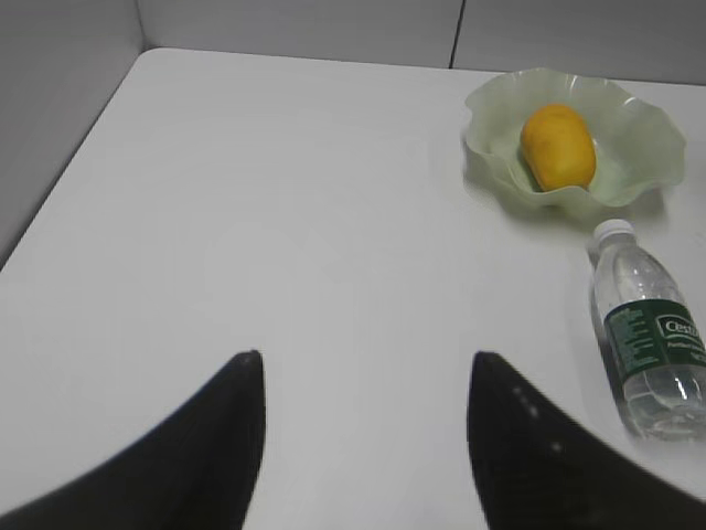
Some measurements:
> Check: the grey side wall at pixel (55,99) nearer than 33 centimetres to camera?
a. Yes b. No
b. No
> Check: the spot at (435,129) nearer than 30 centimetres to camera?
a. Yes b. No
b. No
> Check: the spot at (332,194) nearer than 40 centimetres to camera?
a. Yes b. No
b. No
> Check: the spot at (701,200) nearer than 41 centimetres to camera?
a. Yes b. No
b. No
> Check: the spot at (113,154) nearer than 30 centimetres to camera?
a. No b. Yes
a. No
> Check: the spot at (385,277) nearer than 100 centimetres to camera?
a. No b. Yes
b. Yes
